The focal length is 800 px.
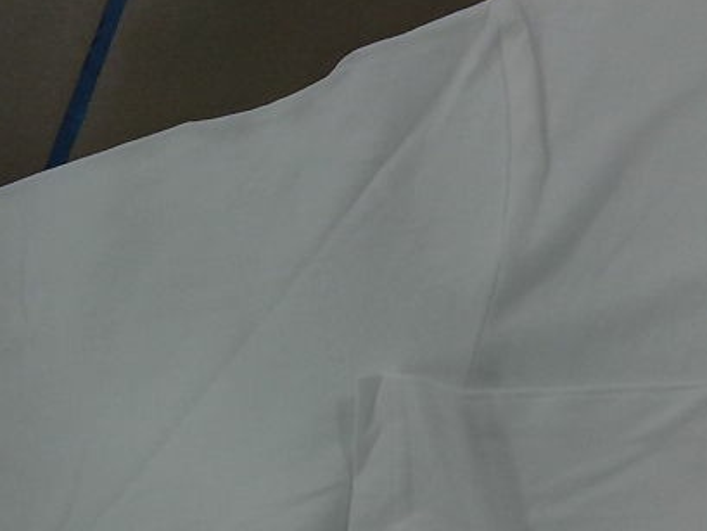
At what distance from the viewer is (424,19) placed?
33.1cm

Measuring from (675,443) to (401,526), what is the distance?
93 mm

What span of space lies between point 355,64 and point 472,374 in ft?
0.448

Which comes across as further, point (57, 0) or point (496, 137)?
point (57, 0)

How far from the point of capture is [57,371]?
317mm

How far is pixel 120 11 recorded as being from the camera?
367 mm

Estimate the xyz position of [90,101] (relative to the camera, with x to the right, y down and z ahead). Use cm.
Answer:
(-11.9, -7.4, 35.4)

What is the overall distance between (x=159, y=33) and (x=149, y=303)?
0.127m

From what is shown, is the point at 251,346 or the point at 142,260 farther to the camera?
the point at 142,260

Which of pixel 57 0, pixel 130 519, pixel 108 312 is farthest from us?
pixel 57 0

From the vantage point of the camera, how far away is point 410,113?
0.318 metres

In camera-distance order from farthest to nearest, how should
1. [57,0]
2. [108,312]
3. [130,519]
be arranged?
[57,0] → [108,312] → [130,519]

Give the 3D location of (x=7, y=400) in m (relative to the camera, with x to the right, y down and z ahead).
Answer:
(-0.139, 0.054, 0.318)

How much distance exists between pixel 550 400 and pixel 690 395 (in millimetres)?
44

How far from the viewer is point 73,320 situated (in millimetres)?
322

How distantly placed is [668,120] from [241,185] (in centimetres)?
16.5

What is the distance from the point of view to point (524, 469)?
0.270 meters

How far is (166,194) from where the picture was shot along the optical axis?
33.1 cm

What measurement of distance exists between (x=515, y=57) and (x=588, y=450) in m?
0.151

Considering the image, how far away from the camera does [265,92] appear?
1.104ft

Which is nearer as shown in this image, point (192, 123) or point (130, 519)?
point (130, 519)

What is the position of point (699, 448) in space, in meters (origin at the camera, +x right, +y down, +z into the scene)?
(0.110, 0.058, 0.262)

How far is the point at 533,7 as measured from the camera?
32.1 centimetres
